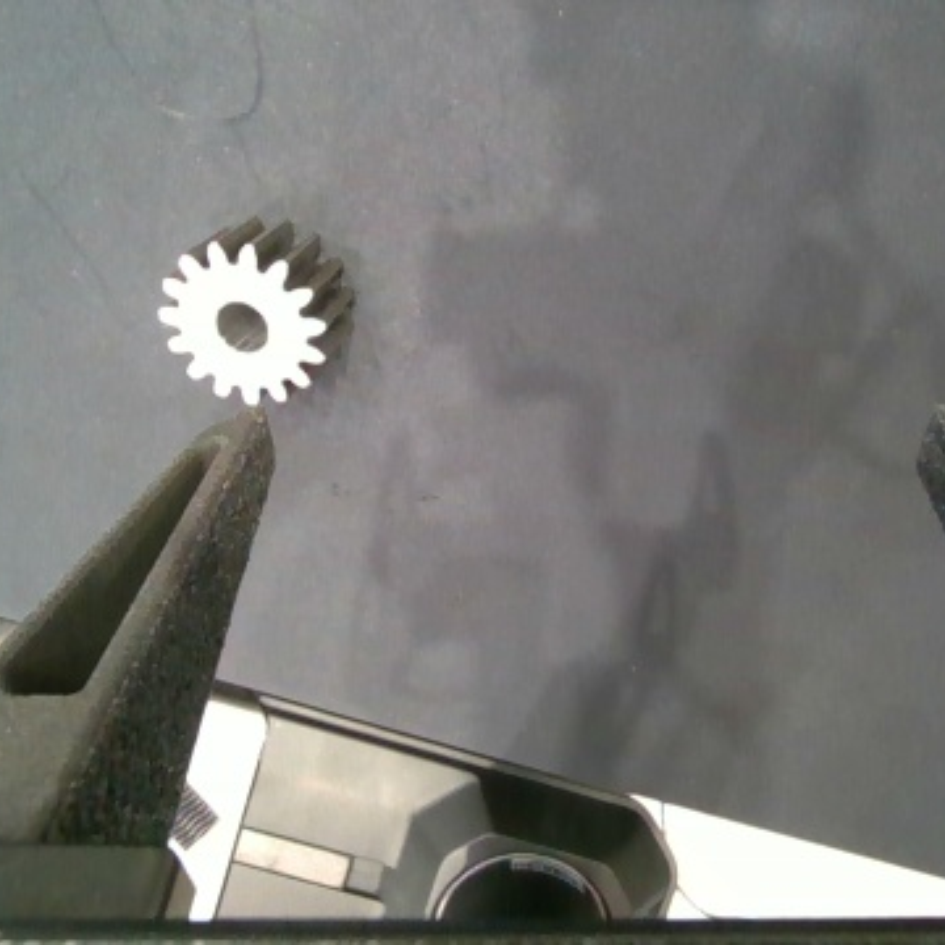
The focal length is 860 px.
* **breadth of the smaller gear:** 52 mm.
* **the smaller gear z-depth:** 260 mm.
